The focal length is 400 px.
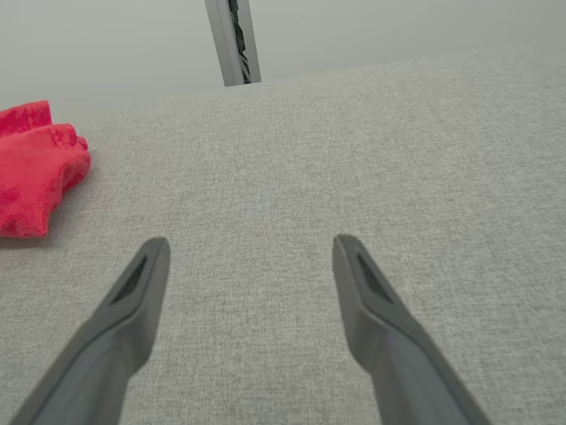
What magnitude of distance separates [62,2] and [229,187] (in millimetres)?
563

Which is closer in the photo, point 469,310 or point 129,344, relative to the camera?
point 129,344

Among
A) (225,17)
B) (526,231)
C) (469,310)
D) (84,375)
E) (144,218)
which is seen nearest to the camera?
(84,375)

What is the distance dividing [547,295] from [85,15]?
69.8 centimetres

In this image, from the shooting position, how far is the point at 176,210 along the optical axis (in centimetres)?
23.5

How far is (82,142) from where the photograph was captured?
0.289m

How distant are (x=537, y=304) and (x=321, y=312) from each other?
0.085m

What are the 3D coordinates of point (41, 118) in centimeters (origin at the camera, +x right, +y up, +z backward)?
(-18.6, 7.2, -29.4)

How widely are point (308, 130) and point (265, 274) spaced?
139mm

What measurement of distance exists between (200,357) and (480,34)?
2.239 feet

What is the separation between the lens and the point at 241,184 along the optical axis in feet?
0.814

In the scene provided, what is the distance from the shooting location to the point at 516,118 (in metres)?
0.278

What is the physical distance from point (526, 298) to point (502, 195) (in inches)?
2.57

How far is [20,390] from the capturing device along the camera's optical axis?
159 millimetres

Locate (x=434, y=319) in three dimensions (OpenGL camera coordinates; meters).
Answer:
(0.060, -0.043, -0.167)

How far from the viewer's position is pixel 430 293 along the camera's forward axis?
0.177 metres

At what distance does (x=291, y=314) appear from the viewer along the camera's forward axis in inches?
6.83

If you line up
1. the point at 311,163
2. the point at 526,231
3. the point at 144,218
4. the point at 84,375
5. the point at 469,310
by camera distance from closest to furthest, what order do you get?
the point at 84,375 → the point at 469,310 → the point at 526,231 → the point at 144,218 → the point at 311,163

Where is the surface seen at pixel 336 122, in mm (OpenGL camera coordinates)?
(38, 66, -299)

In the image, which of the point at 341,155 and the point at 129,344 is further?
the point at 341,155

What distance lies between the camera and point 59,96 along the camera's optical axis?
68.3 centimetres

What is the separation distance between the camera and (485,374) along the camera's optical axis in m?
0.150

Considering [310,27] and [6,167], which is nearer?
[6,167]
